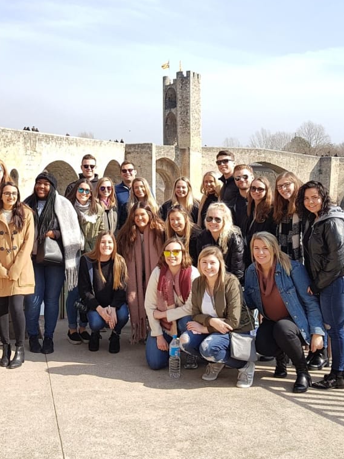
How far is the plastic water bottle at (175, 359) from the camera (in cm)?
414.5
